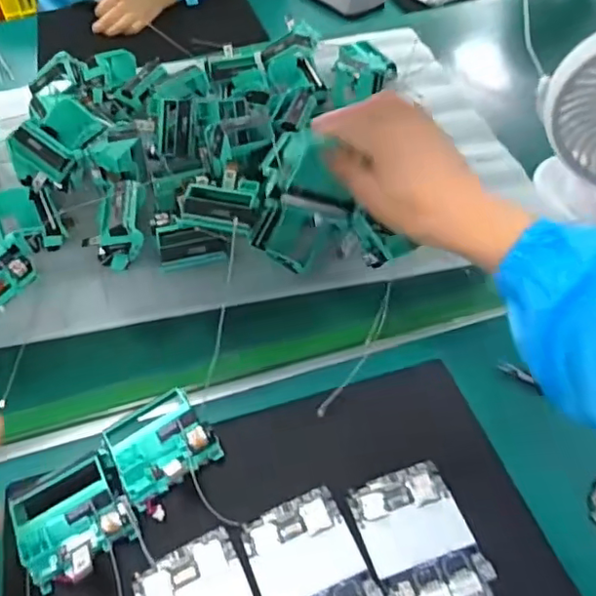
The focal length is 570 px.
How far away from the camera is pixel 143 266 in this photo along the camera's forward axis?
1.761ft

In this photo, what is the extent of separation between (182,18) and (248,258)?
552mm

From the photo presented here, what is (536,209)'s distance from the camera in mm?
608

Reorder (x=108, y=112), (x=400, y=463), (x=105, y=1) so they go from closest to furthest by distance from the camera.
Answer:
(x=400, y=463) < (x=108, y=112) < (x=105, y=1)

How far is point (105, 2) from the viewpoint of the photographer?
79.4 cm

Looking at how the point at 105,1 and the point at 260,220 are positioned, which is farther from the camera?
the point at 105,1

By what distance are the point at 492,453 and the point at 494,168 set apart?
321mm

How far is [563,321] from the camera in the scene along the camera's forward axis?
0.34 metres

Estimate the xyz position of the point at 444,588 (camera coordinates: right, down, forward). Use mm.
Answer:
(86, 172, 393)

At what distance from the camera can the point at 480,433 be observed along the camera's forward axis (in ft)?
1.50

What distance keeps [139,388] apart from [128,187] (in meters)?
0.19

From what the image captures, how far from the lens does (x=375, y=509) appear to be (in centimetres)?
41.9

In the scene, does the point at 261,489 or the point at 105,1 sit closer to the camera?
the point at 261,489

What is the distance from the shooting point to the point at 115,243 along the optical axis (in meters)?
0.51

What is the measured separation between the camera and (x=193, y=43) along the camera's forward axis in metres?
0.82

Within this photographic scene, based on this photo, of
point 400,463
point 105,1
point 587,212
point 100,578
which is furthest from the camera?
point 105,1

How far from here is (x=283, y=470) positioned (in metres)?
0.49

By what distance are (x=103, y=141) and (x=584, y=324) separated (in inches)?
17.56

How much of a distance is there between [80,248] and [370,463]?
12.90 inches

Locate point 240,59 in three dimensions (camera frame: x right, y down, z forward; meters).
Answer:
(-0.075, -0.313, 0.699)

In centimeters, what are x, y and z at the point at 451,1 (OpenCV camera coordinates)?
(24.2, -46.8, 85.9)

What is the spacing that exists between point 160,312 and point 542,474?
1.063 feet

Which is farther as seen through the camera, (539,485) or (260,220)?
(260,220)
